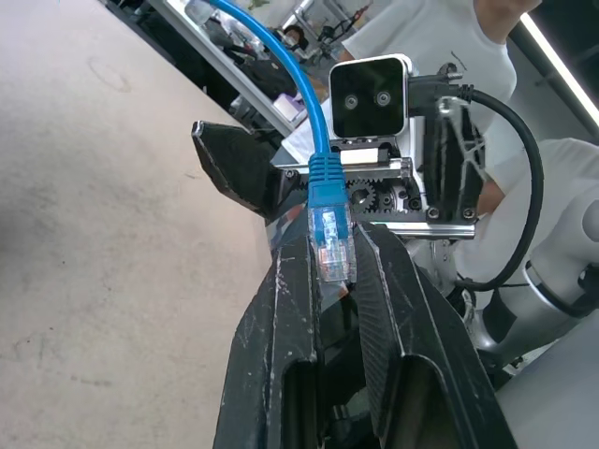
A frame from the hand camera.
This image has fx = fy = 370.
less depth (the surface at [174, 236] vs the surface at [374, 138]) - The surface at [374, 138]
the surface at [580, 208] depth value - 274 millimeters
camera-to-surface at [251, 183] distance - 160 millimeters
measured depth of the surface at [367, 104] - 169 millimeters
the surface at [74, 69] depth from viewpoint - 337 millimeters
